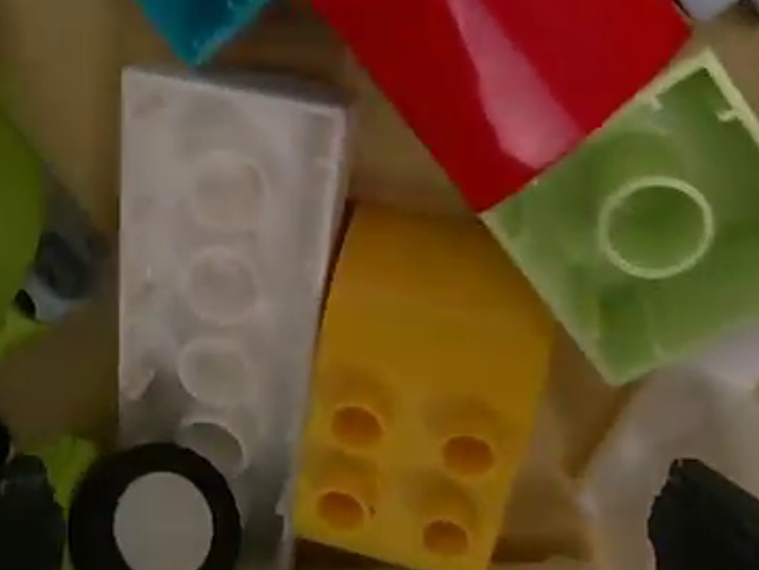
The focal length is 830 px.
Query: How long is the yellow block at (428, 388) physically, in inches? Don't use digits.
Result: two inches
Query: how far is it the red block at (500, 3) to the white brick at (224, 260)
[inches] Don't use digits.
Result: two inches
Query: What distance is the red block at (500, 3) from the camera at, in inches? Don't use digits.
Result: four inches
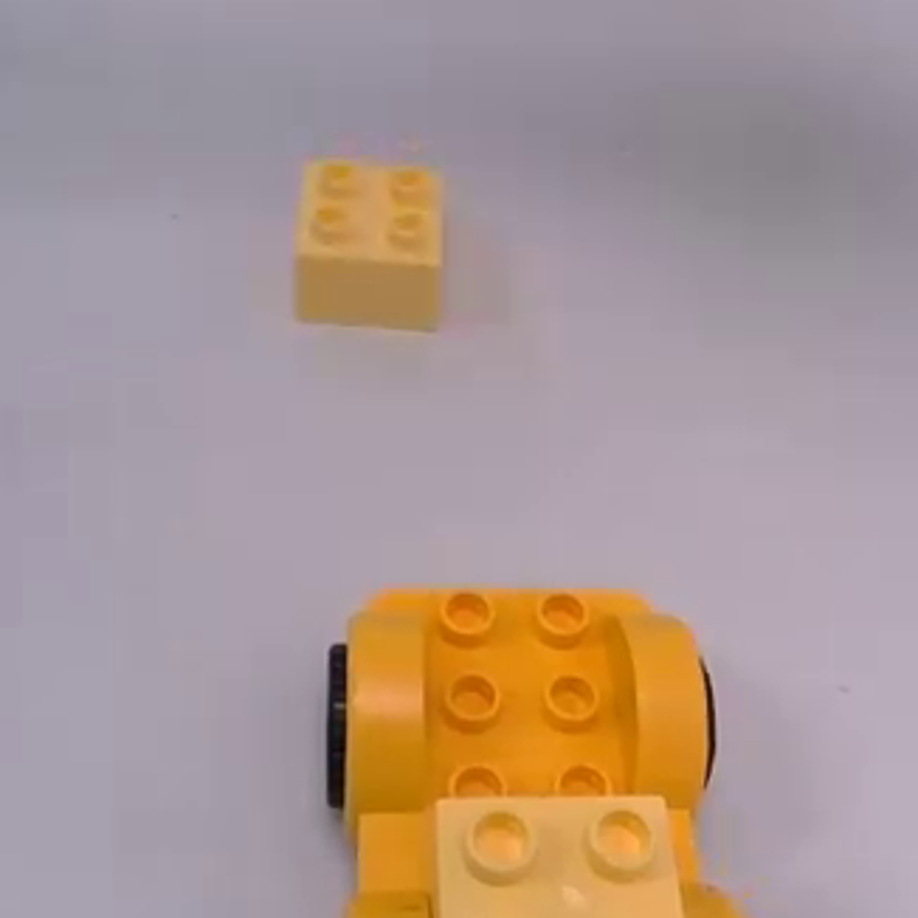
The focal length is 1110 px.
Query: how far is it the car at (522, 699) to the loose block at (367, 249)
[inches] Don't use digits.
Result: five inches
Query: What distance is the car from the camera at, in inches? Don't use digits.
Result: seven inches
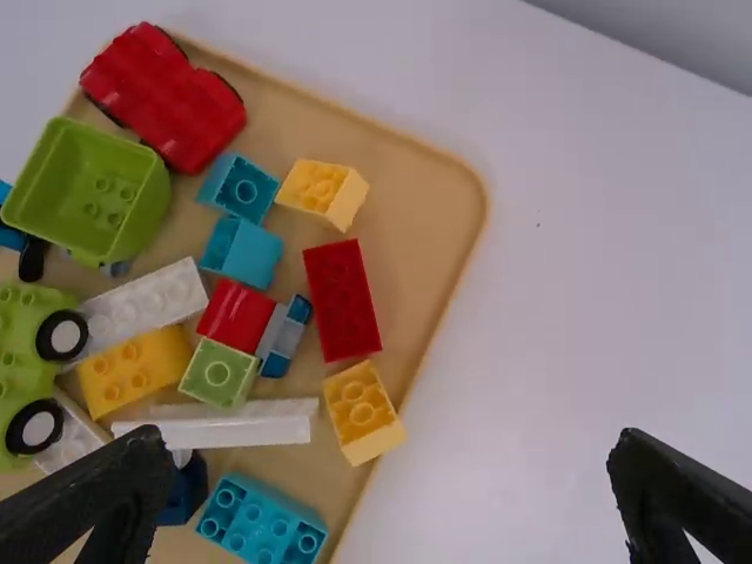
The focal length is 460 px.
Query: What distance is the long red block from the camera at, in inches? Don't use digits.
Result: ten inches
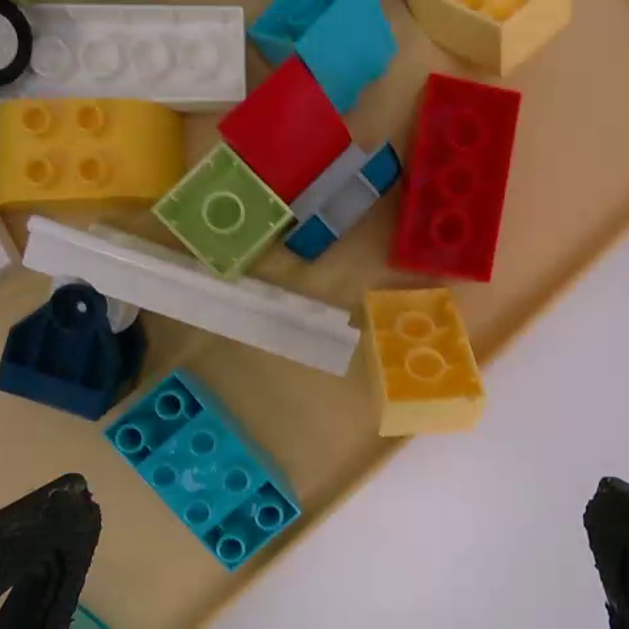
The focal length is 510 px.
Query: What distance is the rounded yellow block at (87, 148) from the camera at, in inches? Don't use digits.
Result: six inches
